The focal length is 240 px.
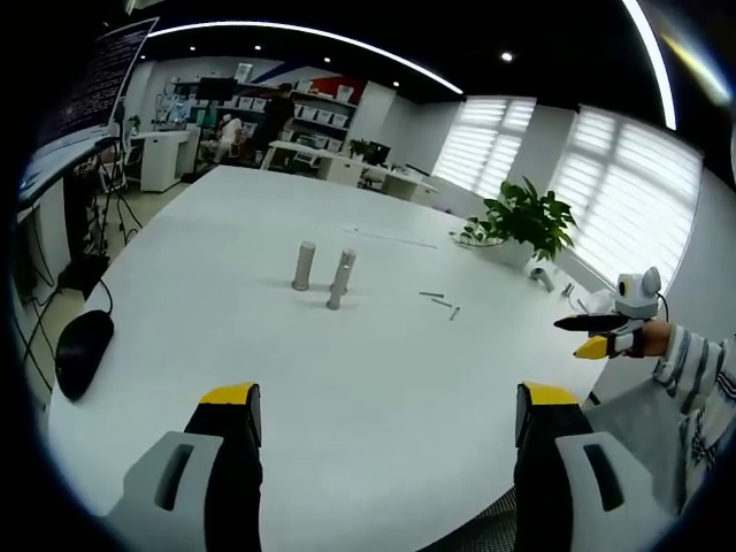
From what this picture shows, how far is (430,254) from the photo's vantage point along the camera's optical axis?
0.637 m

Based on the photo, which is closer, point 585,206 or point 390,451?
point 390,451

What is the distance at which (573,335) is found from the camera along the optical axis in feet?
1.831

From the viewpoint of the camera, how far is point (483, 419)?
0.762 ft

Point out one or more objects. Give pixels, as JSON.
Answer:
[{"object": "striped sleeve", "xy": [690, 362]}]

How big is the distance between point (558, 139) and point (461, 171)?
1.780 m

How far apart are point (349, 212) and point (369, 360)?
1.810 feet

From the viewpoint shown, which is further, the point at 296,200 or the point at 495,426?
the point at 296,200

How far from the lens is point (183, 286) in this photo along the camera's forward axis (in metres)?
0.230

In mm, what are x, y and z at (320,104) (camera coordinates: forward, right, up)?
(3922, -1326, 3645)

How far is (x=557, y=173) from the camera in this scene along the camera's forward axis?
207.9cm

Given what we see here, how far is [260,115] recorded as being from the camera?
3576 millimetres

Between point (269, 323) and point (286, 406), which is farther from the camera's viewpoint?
point (269, 323)

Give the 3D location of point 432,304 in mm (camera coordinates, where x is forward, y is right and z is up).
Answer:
(419, 84, -40)

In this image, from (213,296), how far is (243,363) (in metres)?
0.108

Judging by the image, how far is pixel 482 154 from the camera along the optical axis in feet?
10.435

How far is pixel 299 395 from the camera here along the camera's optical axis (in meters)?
0.193

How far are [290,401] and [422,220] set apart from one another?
0.916 metres
